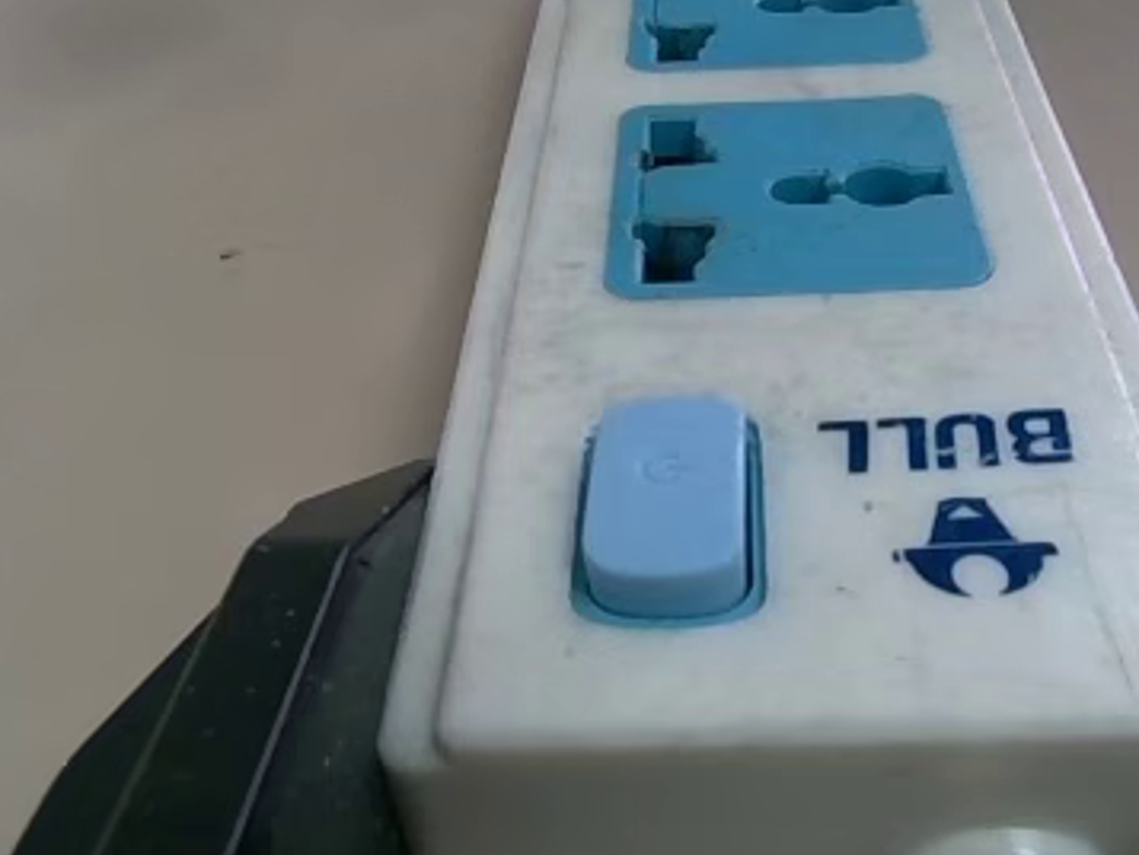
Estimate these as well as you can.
Suppose a robot drags the power strip a little to the right. Relative to the image, is that toward the centre or away from the centre? Answer: Away from the centre.
Suppose the robot's fingers can barely span the power strip. Would they span the blue switch? Answer: Yes.
If you had to point to where the power strip is, would you point right or left of centre? Answer: Right.
